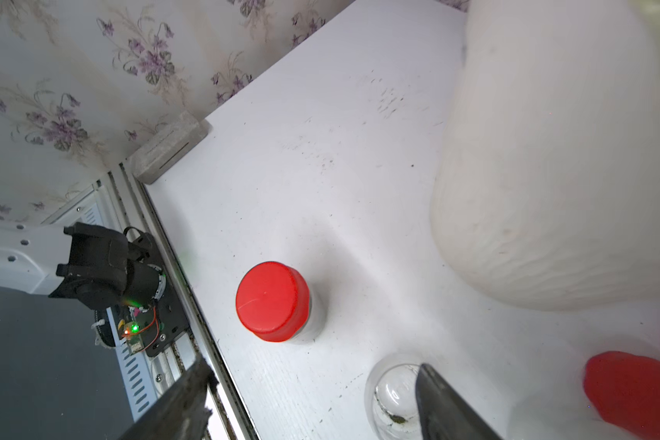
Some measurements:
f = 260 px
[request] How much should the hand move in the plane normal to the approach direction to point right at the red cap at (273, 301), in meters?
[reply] The gripper should go 0.035 meters to the left and 0.075 meters down.
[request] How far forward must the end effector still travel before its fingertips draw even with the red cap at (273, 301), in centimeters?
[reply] I'd say 12.6 centimeters.
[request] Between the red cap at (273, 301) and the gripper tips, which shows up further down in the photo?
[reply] The gripper tips are further down in the photo.
